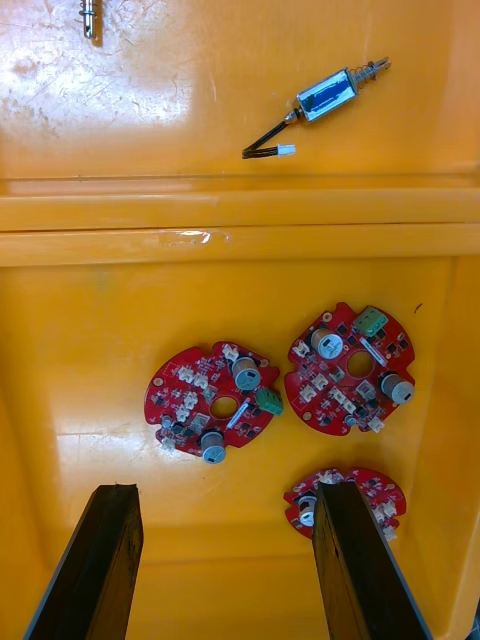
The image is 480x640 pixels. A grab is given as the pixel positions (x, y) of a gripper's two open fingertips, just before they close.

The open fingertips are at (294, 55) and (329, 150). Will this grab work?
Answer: Yes

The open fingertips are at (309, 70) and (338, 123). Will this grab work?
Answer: Yes

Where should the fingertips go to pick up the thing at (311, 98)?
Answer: [[301, 68], [328, 136]]

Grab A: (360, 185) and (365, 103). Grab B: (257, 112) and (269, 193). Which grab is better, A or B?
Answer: B

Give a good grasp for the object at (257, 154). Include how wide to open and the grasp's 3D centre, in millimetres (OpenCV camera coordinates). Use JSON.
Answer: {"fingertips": [[261, 128], [262, 179]], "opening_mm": 26, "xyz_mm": [17, -84, 211]}

